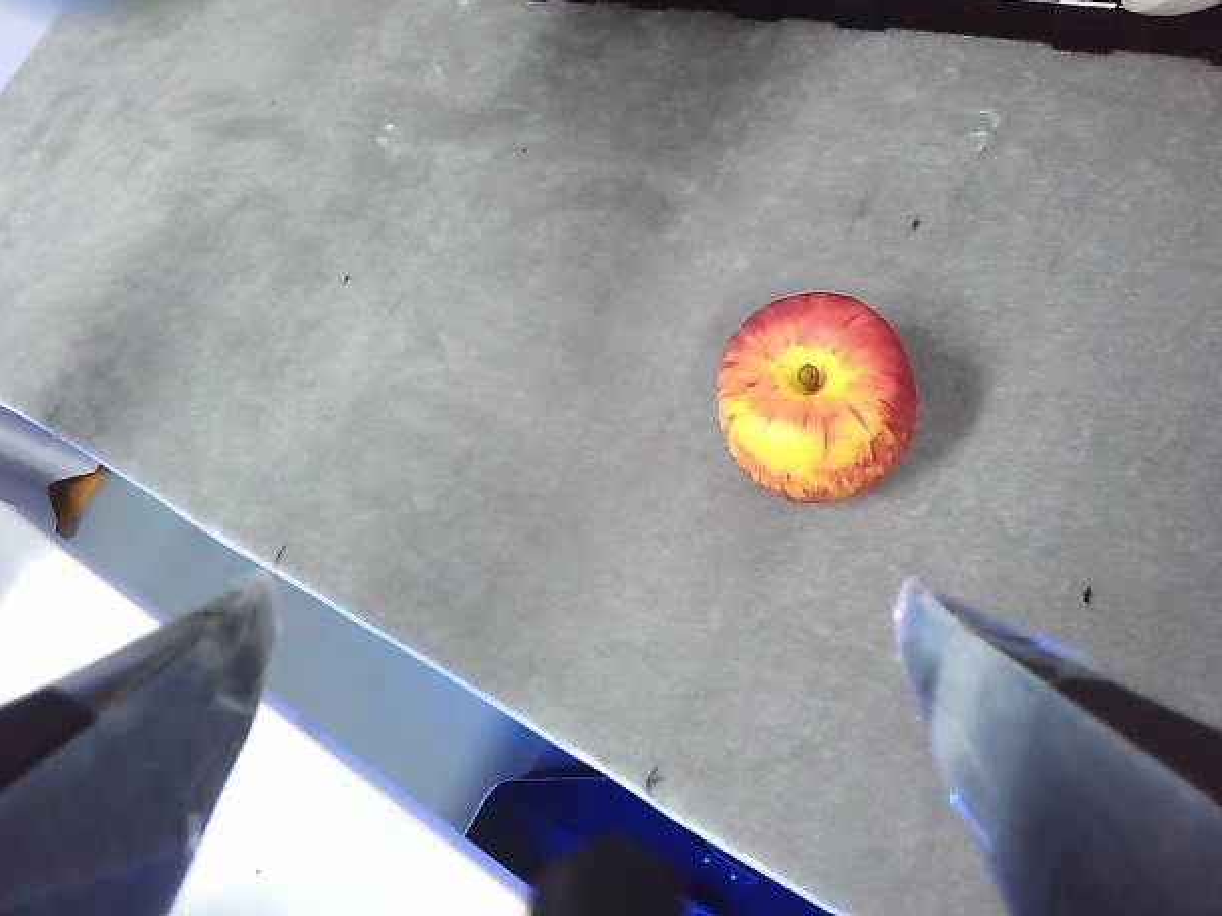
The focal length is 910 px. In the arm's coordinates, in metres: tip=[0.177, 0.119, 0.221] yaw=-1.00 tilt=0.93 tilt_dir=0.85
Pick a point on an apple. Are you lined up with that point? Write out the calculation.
Apple: pixel (818, 395)
Going straight down, the gripper lands at: (809, 796)
Gap right in the image ≈ 0.026 m
Gap up in the image ≈ 0.115 m
Image right, in the arm's axes = (cos(yaw), sin(yaw)) = (cos(-1.00), sin(-1.00)) = (0.540, -0.841)
Image up, in the arm's axes = (-sin(yaw), cos(yaw)) = (0.841, 0.540)
Move = gap right * image right + gap up * image up = 0.026 * (0.540, -0.841) + 0.115 * (0.841, 0.540) = (0.111, 0.040) m
Target = tip + move = (0.177, 0.119) + (0.111, 0.040) = (0.288, 0.159) m
Distance to move = sqrt(0.111^2 + 0.040^2) = 0.118 m
Lined up (within 0.02 m)? 0.118 >= 0.02, so no
